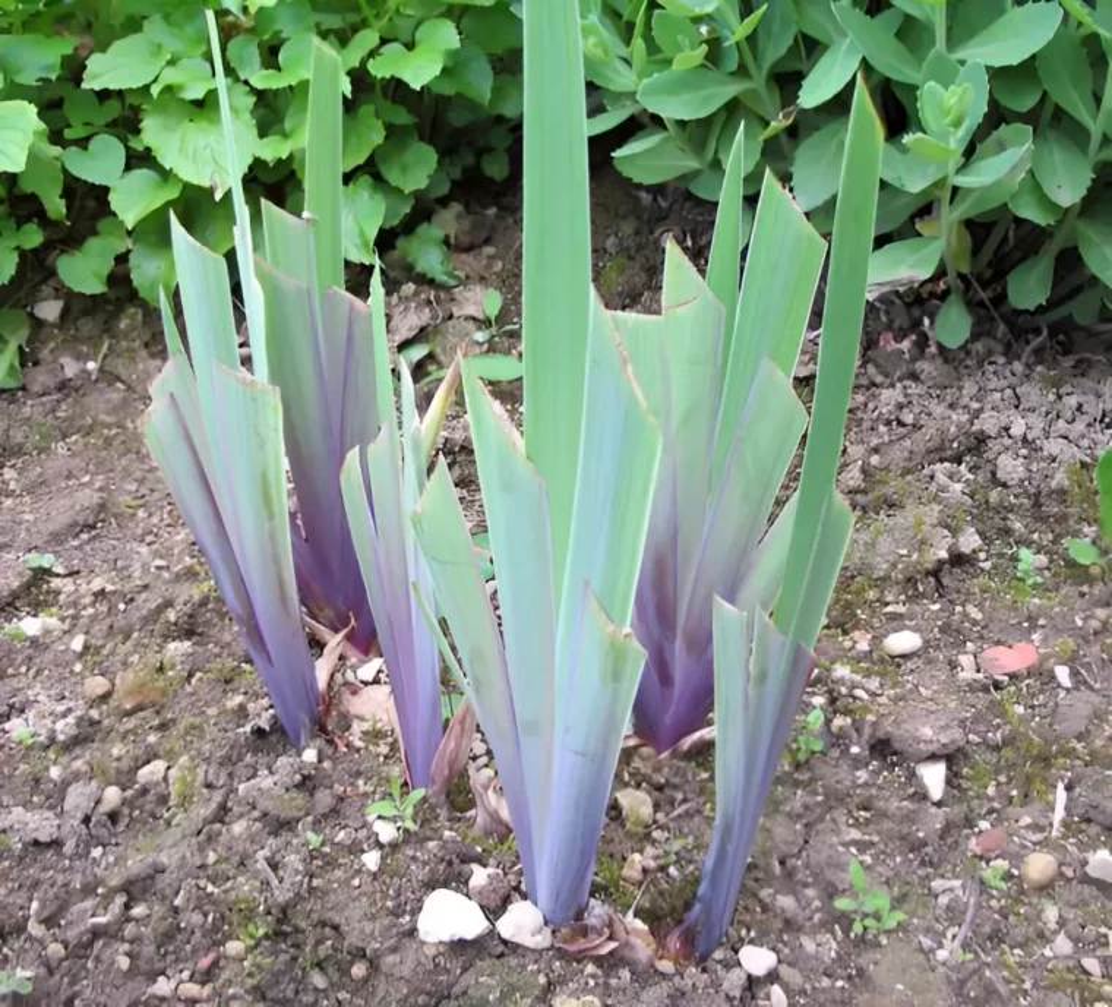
[request] distance camera the broad green leaf at column 201, row 136
[reply] Approx. 1.013 meters.
[request] Of the two, the point at column 62, row 615 and the small white stone at column 449, row 918, which one is farther back?
[reply] The point at column 62, row 615.
[request] How far does the broad green leaf at column 201, row 136 sit from the point at column 869, row 545?
[reply] Approx. 0.482 meters.
